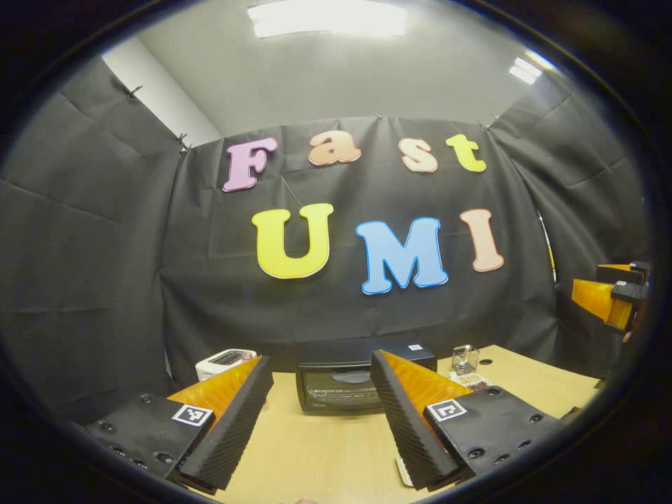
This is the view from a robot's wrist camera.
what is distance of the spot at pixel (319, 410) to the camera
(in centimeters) 48.8 cm.
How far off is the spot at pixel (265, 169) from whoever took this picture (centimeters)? 101.2 cm.
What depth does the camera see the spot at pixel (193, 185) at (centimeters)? 99.2 cm.
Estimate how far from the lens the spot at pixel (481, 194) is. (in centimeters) 95.0 cm.
